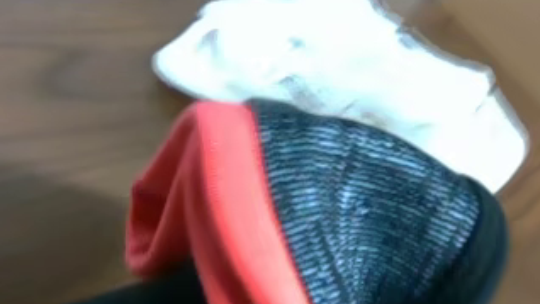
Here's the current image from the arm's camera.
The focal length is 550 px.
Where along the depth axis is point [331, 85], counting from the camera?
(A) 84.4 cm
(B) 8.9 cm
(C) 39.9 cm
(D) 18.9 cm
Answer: C
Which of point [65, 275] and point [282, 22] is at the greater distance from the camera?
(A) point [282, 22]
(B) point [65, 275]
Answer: A
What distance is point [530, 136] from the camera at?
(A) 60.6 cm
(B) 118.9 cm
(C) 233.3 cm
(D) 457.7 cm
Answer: A
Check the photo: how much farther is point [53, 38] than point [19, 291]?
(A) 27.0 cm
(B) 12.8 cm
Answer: B
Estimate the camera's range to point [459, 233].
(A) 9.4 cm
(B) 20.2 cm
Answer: A
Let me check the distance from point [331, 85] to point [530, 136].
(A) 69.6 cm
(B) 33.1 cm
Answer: B
